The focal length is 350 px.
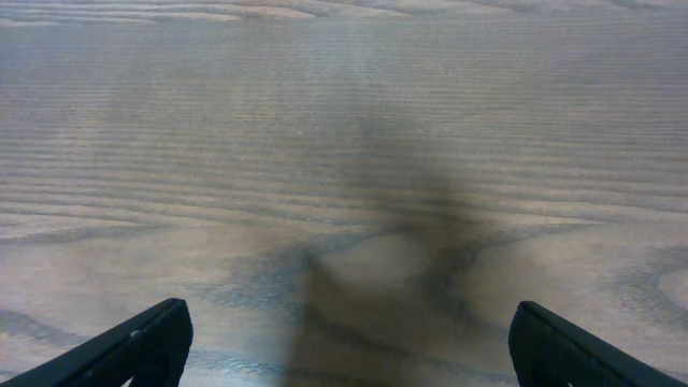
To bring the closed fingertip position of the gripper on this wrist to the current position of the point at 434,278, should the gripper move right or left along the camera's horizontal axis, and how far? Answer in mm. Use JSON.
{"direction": "right", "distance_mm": 49}

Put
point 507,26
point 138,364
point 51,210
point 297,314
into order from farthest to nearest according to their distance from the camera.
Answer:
point 507,26
point 51,210
point 297,314
point 138,364

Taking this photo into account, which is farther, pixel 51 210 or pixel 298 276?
pixel 51 210

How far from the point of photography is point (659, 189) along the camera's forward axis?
0.21 meters

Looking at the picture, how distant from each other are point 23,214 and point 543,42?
378 mm

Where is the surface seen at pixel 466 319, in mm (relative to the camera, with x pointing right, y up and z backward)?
(62, -66, -181)

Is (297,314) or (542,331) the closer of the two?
(542,331)

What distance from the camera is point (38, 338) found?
18.6cm

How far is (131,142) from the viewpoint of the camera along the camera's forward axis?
23.7cm

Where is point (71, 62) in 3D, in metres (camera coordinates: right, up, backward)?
(-0.217, 0.103, -0.272)

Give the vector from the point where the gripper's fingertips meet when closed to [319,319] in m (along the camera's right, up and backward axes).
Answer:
(-0.013, -0.033, -0.089)

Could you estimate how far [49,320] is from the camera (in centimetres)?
19.0

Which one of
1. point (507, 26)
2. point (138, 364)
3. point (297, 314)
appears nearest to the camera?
point (138, 364)

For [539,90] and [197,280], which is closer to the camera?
[197,280]

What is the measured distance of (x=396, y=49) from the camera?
265 mm

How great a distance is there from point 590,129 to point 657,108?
51 mm

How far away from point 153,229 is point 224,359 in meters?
0.09

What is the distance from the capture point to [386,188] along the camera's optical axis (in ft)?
0.71

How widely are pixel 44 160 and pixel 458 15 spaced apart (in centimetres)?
32.1

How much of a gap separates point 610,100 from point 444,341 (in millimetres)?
200

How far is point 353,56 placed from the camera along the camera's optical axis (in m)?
0.26

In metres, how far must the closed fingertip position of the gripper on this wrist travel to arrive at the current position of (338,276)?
0.10

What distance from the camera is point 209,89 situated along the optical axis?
256 mm

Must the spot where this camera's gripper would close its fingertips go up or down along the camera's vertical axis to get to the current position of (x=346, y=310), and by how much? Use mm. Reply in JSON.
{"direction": "down", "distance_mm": 28}

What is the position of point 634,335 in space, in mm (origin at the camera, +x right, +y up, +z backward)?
(145, -72, -174)

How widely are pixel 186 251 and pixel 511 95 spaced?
0.23 m

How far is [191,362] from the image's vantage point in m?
0.18
